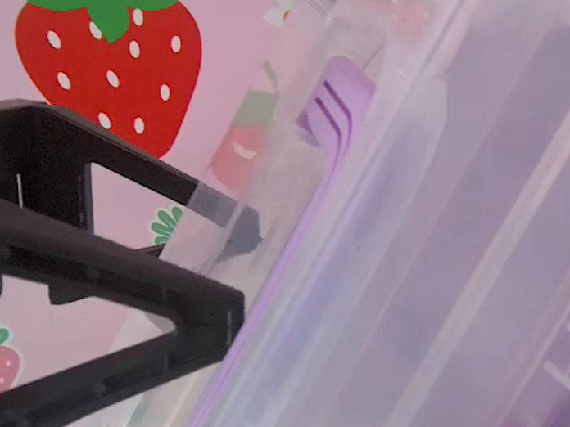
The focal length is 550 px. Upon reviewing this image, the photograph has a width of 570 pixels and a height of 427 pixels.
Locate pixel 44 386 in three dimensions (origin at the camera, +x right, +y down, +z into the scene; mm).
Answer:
(-50, 36, 137)

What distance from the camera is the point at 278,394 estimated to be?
0.10m

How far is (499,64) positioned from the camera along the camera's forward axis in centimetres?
9.6

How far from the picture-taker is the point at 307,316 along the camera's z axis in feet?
0.34

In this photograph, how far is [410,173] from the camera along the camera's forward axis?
9.8 cm

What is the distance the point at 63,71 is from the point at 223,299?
0.59 metres

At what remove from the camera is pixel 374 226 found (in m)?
0.10

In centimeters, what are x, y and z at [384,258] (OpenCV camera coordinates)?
(1.8, 0.7, 9.8)

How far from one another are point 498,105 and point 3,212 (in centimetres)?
9.9

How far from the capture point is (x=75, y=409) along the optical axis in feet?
0.45

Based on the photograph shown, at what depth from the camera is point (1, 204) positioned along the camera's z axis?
0.432ft

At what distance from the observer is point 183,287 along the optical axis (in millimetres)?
138

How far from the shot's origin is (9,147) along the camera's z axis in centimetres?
21.1

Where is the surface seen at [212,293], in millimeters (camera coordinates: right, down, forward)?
(-15, 18, 139)

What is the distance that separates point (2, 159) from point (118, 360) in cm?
9.2
